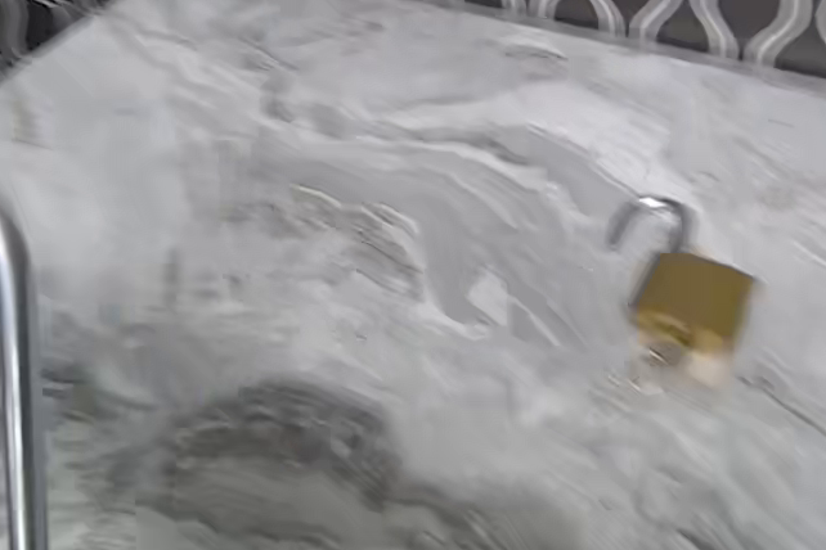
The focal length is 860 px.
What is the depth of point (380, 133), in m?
0.559
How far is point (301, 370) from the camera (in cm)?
43.0
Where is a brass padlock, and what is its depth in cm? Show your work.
Pixel: (691, 294)
Edges: (637, 327), (709, 259)
Size in the image = √((709 - 637)² + (327 - 259)²) = 99 px
Real size ≈ 4.8 cm
Distance = focal length · real size / size in the image = 860 · 4.8 / 99 = 41.7 cm
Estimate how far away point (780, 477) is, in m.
0.352
